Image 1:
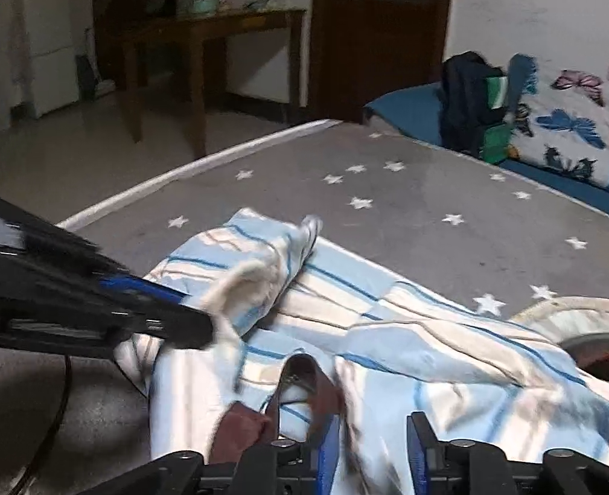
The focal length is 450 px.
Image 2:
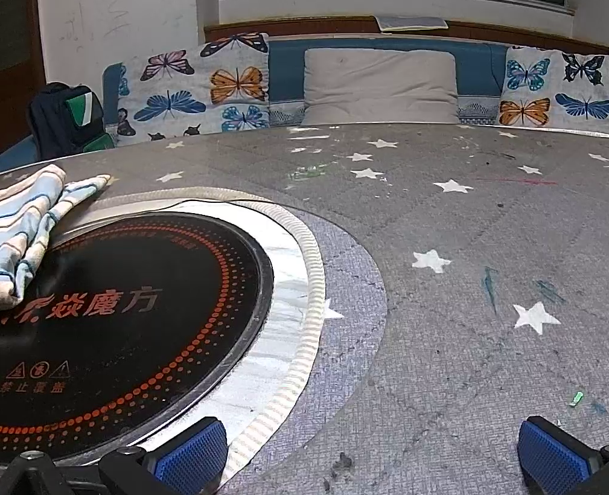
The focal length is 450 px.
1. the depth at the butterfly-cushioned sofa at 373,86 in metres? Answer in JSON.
{"answer_m": 1.63}
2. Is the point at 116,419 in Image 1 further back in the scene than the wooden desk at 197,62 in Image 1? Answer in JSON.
{"answer": false}
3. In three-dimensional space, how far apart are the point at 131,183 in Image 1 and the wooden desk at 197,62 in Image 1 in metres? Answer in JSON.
{"answer_m": 0.69}
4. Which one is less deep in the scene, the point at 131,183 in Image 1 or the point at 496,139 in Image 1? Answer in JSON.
{"answer": "point at 496,139 in Image 1"}
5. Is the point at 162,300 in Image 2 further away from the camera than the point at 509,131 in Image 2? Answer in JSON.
{"answer": false}
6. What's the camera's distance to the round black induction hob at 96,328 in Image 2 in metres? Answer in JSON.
{"answer_m": 0.22}
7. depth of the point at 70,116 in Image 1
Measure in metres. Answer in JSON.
{"answer_m": 3.63}
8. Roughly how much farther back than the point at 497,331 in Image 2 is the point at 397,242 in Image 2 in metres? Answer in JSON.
{"answer_m": 0.08}
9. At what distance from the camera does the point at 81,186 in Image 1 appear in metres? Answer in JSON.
{"answer_m": 2.23}
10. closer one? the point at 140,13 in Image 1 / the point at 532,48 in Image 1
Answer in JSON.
{"answer": "point at 532,48 in Image 1"}
